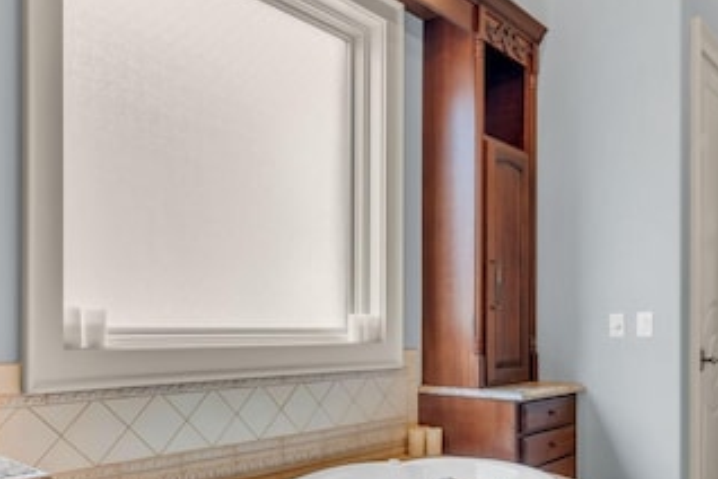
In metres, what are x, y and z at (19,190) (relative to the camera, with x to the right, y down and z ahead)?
(-0.92, -0.13, 1.87)

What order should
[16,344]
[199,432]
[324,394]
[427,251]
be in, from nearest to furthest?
[16,344], [199,432], [324,394], [427,251]

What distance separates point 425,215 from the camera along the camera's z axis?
329 centimetres

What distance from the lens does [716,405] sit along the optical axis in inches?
134

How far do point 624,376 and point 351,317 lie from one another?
4.40 feet

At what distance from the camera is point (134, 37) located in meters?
2.25

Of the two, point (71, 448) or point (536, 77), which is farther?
point (536, 77)

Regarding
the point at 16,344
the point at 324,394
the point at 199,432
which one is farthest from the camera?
the point at 324,394

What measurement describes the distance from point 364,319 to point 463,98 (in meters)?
1.13

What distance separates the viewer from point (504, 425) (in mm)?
2861

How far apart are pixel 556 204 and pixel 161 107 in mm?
2063

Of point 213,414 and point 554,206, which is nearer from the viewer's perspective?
point 213,414

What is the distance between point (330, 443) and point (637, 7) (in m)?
2.44

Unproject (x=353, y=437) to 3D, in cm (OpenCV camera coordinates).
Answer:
(-2, 83, 277)

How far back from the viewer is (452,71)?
3.31 m

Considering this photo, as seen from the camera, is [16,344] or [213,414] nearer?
[16,344]

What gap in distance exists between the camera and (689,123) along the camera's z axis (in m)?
3.21

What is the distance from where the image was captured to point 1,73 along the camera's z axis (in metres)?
1.87

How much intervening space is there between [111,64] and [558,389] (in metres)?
2.31

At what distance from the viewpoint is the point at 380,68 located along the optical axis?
3.12 metres

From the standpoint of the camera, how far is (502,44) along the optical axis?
11.2 feet

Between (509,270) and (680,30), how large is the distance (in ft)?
4.21

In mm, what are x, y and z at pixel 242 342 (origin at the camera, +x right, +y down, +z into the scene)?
(-416, 372, 2405)
